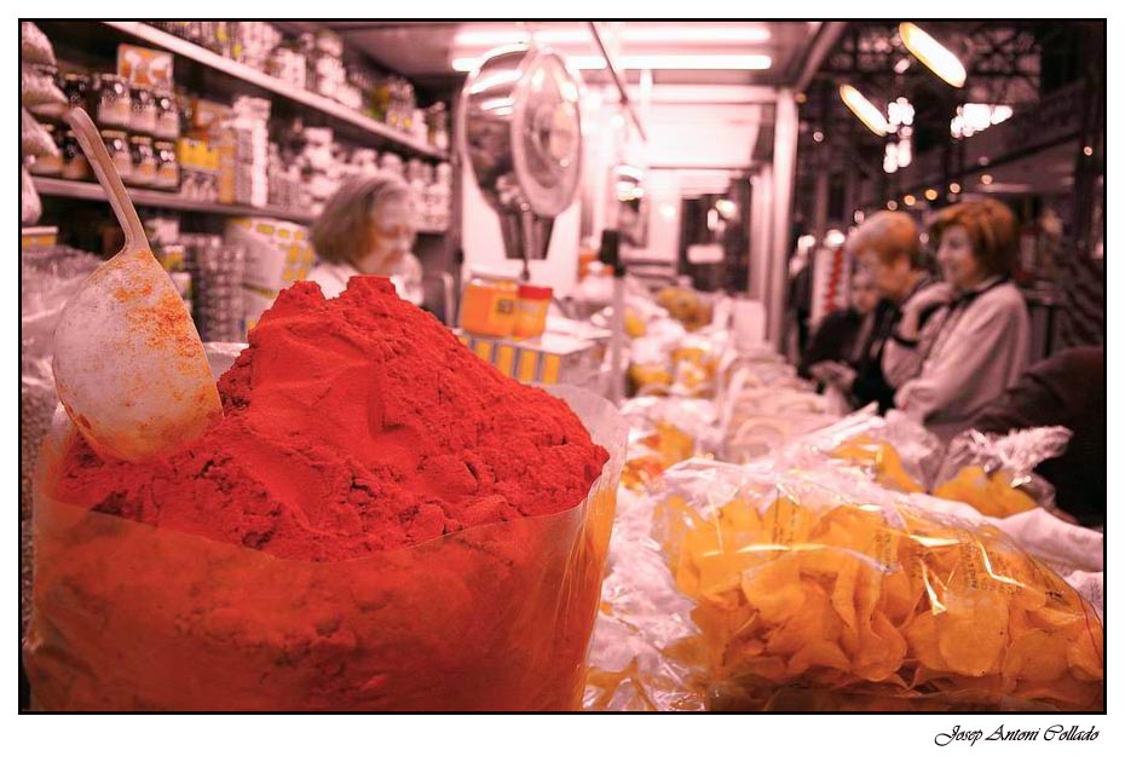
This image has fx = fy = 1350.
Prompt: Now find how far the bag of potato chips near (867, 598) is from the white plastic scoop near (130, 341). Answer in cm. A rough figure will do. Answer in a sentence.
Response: The distance separating the white plastic scoop near (130, 341) and the bag of potato chips near (867, 598) is roughly 58cm.

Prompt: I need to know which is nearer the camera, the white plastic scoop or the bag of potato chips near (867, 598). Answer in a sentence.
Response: Between the white plastic scoop and the bag of potato chips near (867, 598), the one closer to the camera is the white plastic scoop.

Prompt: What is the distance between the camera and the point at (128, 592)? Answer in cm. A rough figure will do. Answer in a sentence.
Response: In this image, the depth of the point at (128, 592) is roughly 82cm.

